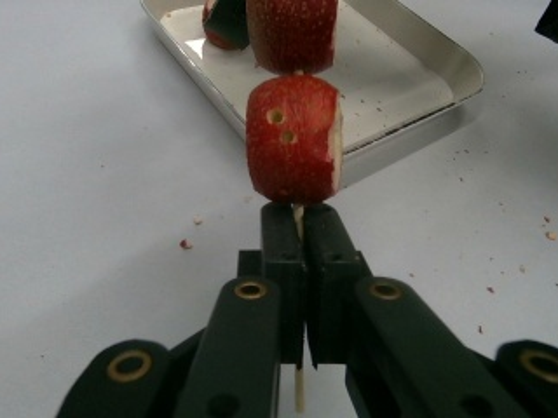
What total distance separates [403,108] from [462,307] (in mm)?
108

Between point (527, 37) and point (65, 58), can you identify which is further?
point (527, 37)

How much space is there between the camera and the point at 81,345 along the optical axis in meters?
0.109

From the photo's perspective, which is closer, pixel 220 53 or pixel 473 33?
pixel 220 53

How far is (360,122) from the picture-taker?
7.49 inches

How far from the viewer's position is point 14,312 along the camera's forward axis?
110 millimetres

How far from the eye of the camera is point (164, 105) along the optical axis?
174 millimetres

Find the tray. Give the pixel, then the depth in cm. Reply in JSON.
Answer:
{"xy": [410, 79], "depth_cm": 22.2}

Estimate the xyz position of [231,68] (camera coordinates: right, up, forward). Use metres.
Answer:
(-0.025, 0.073, 0.194)

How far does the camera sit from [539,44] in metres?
0.289

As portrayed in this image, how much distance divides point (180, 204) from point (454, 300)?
0.361ft

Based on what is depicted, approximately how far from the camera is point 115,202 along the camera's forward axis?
13.9cm

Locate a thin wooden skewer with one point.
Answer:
(299, 384)

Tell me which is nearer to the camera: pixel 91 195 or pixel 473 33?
pixel 91 195

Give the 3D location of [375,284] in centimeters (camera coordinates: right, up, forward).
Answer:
(1.8, -1.4, 7.0)

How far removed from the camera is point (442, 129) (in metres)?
0.205

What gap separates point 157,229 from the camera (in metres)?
0.137

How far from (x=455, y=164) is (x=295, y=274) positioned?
0.147 m

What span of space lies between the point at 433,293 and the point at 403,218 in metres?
0.034
